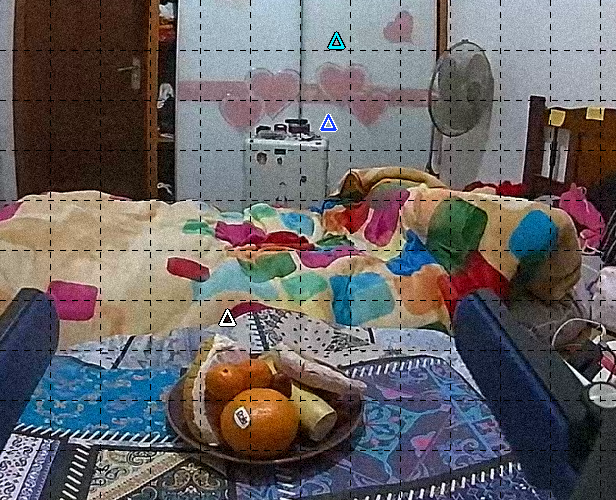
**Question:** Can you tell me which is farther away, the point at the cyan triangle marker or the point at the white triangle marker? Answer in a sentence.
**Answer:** Of the point at the cyan triangle marker and the point at the white triangle marker, the one with the larger depth is the point at the cyan triangle marker.

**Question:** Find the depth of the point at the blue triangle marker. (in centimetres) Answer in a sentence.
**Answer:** The point at the blue triangle marker is at a depth of 236.5 centimeters.

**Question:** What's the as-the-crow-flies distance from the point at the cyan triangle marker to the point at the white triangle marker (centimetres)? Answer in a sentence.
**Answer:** Measured point to point, the point at the cyan triangle marker and the point at the white triangle marker are 192.0 centimeters apart.

